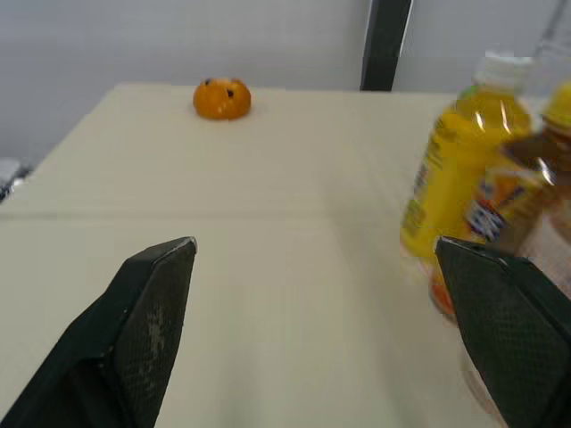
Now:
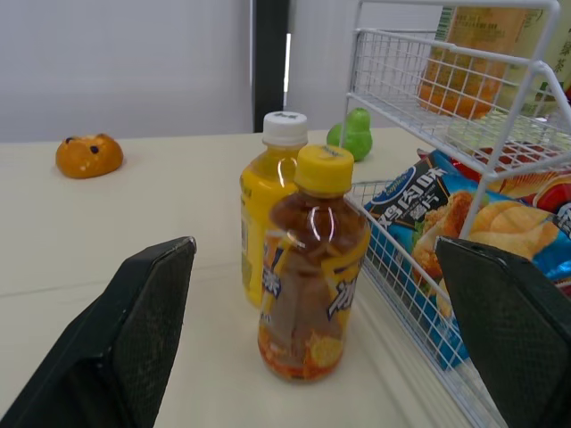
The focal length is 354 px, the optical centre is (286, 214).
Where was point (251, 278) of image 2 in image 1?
[420, 226]
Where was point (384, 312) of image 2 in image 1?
hidden
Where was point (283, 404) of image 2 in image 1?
[458, 348]
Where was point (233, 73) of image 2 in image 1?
[349, 33]
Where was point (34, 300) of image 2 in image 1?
[200, 221]
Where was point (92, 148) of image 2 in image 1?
[228, 91]
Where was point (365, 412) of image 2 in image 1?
hidden
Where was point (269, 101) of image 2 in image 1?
[382, 65]
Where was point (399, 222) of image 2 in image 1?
out of view
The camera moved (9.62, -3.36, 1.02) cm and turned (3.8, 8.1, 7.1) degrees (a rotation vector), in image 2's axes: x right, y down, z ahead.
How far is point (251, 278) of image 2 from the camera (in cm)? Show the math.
Same point in image 1: (420, 226)
Lens distortion: small
Without the rotation = (420, 226) rotated by (-3.8, -8.1, -7.1) degrees = (368, 236)
Disparity in x = 368 - 251 = 117 px
Pixels from centre = 368 - 286 = 82 px
Depth = (focal length * move right - pixels from centre * move ahead) / disparity = (354 * 9.62 - 82 * 1.02) / 117 = (3405.48 - 83.64) / 117 = 3321.84 / 117 = 28.4 cm
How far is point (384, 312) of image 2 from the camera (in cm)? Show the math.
Same point in image 1: hidden, so can't triangulate
Depth: about 30.5 cm
